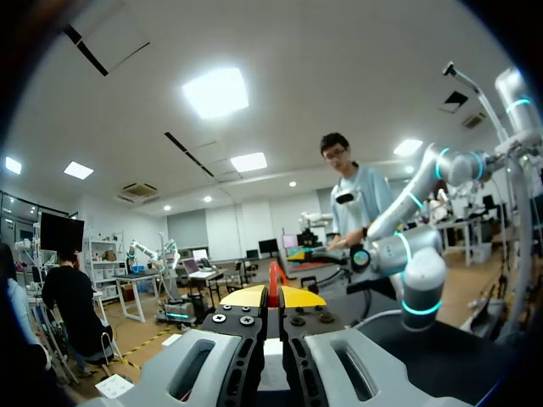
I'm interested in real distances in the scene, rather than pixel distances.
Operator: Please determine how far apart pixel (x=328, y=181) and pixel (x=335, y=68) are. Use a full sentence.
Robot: From pixel (x=328, y=181) to pixel (x=335, y=68) it is 352 centimeters.
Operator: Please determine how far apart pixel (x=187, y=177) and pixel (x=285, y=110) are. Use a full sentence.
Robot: From pixel (x=187, y=177) to pixel (x=285, y=110) it is 241 centimeters.
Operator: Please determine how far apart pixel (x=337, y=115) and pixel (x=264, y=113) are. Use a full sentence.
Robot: From pixel (x=337, y=115) to pixel (x=264, y=113) it is 107 centimeters.
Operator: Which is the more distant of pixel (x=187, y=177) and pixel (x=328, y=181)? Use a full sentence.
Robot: Of the two, pixel (x=187, y=177) and pixel (x=328, y=181), the farther is pixel (x=328, y=181).
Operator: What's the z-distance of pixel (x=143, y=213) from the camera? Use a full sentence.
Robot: Pixel (x=143, y=213) appears at a camera distance of 450 centimeters.
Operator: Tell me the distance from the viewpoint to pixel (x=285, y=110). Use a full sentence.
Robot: Along the camera's viewing axis, pixel (x=285, y=110) is 206 centimeters out.
